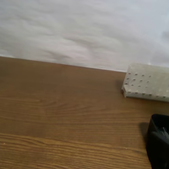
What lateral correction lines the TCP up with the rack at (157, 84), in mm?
Roughly 235 millimetres right.
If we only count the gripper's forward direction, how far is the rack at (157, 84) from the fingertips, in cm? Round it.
35 centimetres in the pointing direction.
